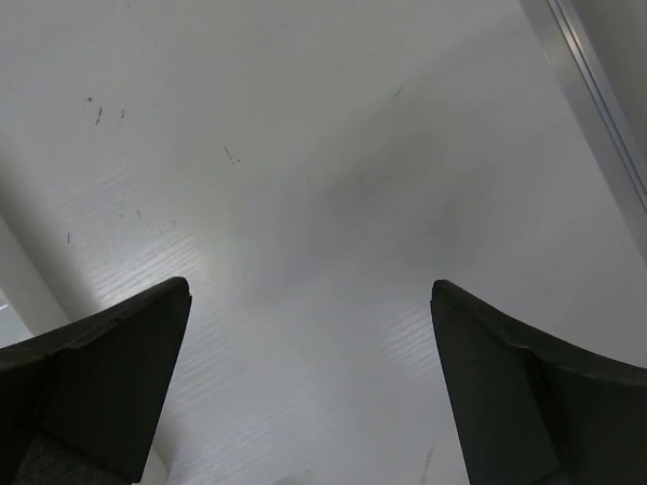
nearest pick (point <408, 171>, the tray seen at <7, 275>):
tray seen at <7, 275>
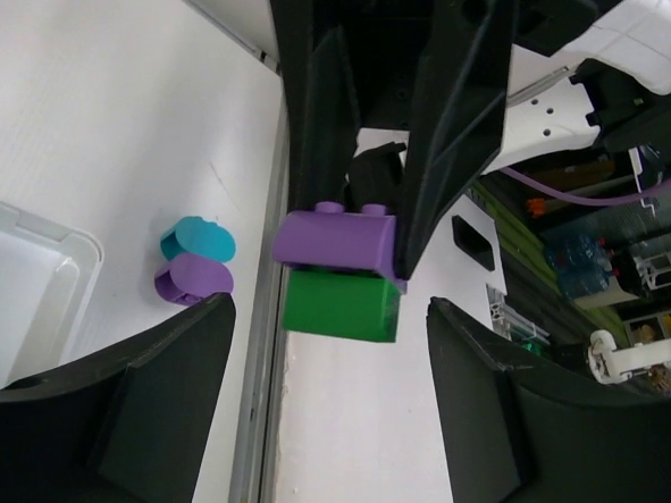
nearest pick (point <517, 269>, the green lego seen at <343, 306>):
green lego seen at <343, 306>
